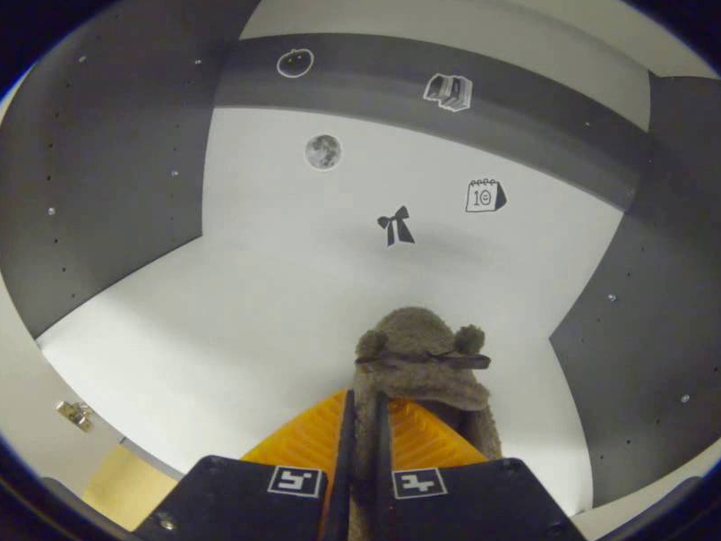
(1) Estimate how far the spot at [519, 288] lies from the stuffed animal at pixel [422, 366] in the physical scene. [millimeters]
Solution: 212 millimeters
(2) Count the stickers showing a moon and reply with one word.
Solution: One
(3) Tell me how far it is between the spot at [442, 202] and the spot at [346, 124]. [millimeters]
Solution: 134 millimeters
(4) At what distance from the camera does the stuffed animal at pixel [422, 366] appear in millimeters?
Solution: 139 millimeters
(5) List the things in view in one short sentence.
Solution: There is a brown plush toy, a black and orange gripper with square printed markers, and stickers of a moon, a bow, a calendar, books and a dark round shape on the walls.
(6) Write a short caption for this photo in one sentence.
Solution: A gripper reaches toward a fuzzy brown plush toy in a white and grey enclosure decorated with stickers.
